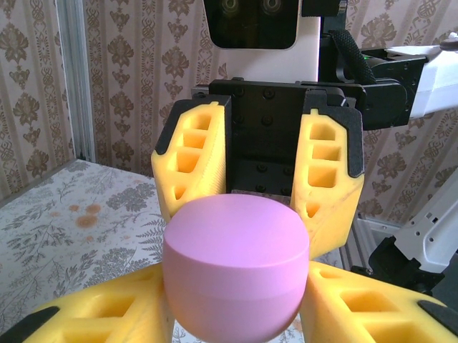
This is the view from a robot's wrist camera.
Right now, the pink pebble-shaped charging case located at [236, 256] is 3 cm from the gripper tips.
